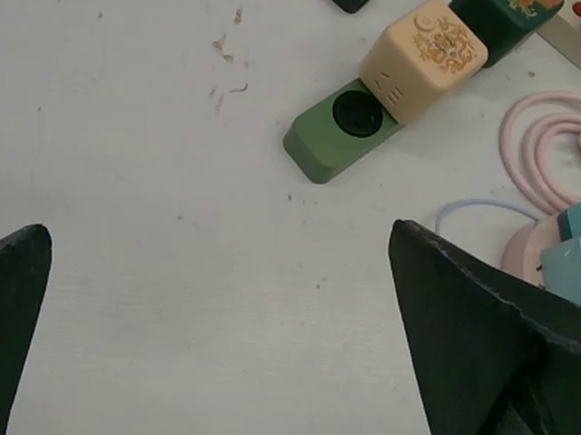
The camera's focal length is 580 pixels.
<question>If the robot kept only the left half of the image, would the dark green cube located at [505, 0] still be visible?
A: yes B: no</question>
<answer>B: no</answer>
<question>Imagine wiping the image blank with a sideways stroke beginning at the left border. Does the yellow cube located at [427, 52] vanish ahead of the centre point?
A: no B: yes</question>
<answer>A: no</answer>
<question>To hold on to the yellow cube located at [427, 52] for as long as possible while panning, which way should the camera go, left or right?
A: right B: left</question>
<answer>A: right</answer>
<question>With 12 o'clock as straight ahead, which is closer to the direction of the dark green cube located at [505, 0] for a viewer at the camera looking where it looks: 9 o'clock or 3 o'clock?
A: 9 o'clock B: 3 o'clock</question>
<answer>B: 3 o'clock</answer>
